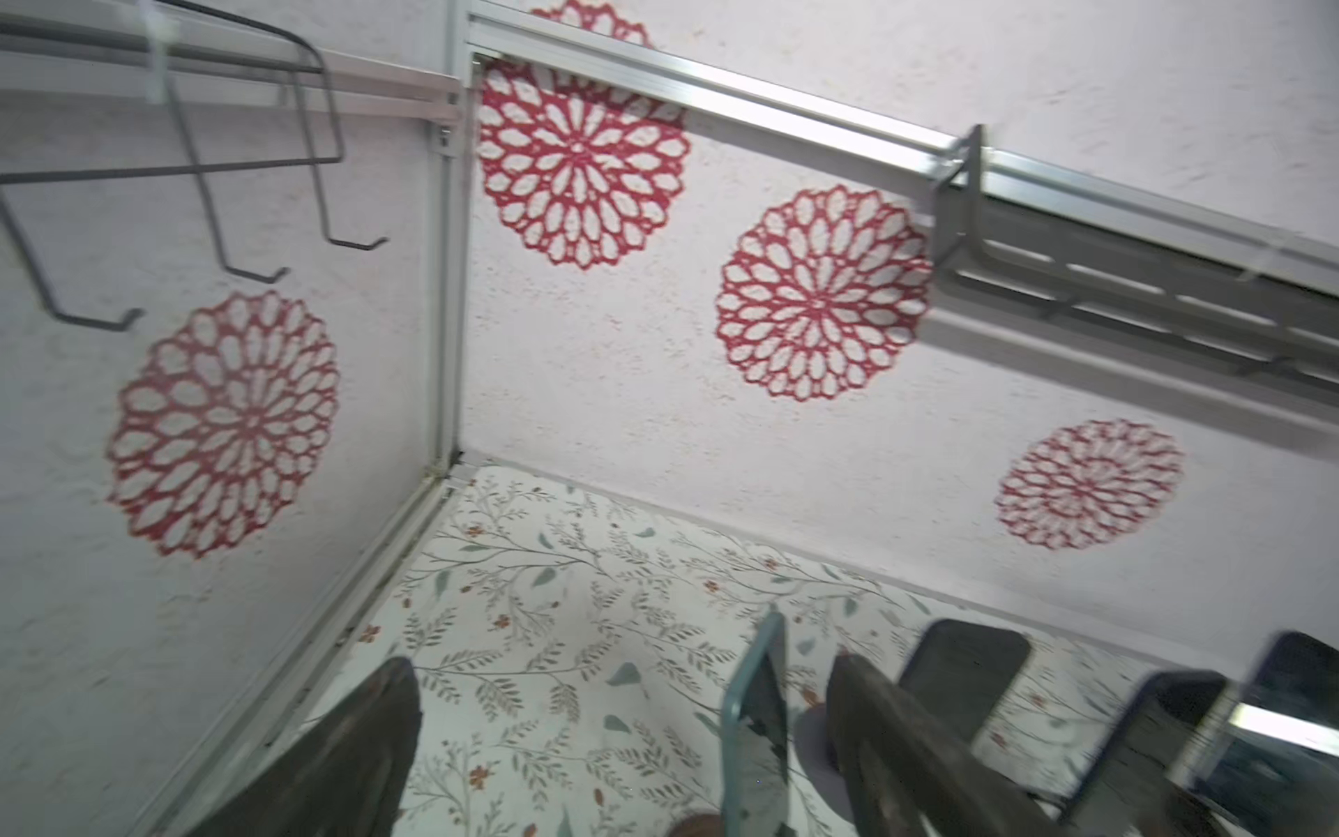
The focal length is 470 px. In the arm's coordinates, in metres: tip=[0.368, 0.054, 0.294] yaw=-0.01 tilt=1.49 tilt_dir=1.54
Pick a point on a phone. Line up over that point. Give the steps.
Phone: at (755, 725)
Spot straight below the gripper: below the image
Gap right in the image: about 0.088 m
Gap up in the image: about 0.061 m
Image right, in the arm's axes = (cos(yaw), sin(yaw)) = (cos(-0.01), sin(-0.01)) = (1.000, -0.010)
Image up, in the arm's axes = (-sin(yaw), cos(yaw)) = (0.010, 1.000)
Move = gap right * image right + gap up * image up = 0.088 * (1.000, -0.010) + 0.061 * (0.010, 1.000) = (0.089, 0.060) m
New position = tip + move = (0.368, 0.054) + (0.089, 0.060) = (0.457, 0.114) m
Length of the move = sqrt(0.089^2 + 0.060^2) = 0.107 m
Lined up to begin with (within 0.02 m)? 0.107 >= 0.02, so no
